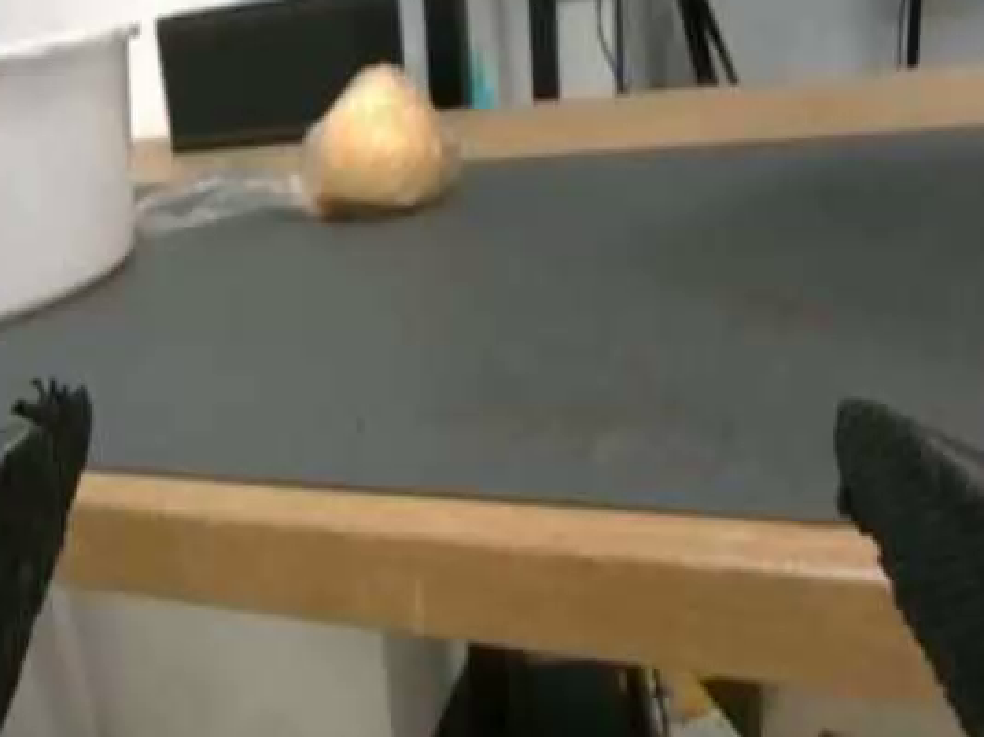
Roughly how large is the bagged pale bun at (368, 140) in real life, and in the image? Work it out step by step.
Actual span ≈ 8.0 cm
Opposite edges: (306, 140), (446, 140)
Span in pixels = 446 - 306 = 140 px
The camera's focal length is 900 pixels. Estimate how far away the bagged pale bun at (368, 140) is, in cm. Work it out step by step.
Depth = focal length × actual span / span in pixels = 900 × 8.0 / 140 = 51.4 cm
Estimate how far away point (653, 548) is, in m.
0.217
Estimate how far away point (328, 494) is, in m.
0.266
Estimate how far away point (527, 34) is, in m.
1.526
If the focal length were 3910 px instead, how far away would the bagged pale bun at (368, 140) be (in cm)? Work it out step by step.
Depth = focal length × actual span / span in pixels = 3910 × 8.0 / 140 = 223.4 cm
